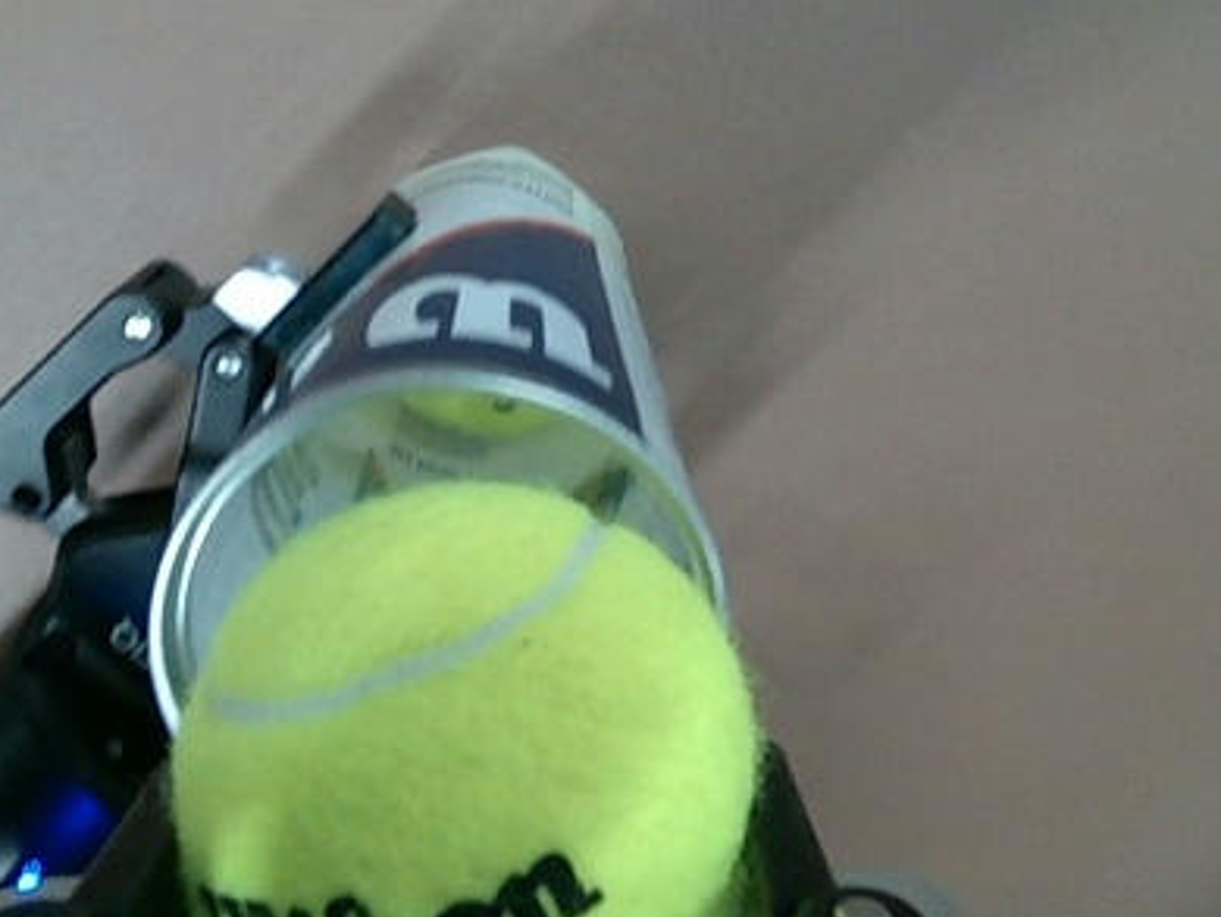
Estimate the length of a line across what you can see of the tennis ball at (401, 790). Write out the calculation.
True size ≈ 6.1 cm
Edges: (173, 790), (752, 790)
Apparent size = 752 - 173 = 579 px
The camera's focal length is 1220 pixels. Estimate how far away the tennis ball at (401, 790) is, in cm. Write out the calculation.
Distance from the camera = focal length * true size / apparent size = 1220 * 6.1 / 579 = 12.9 cm
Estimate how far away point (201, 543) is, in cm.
17.0
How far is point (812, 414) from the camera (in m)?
0.373
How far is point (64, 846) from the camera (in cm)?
25.1
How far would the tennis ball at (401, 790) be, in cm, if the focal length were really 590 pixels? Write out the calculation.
Distance from the camera = focal length * true size / apparent size = 590 * 6.1 / 579 = 6.2 cm
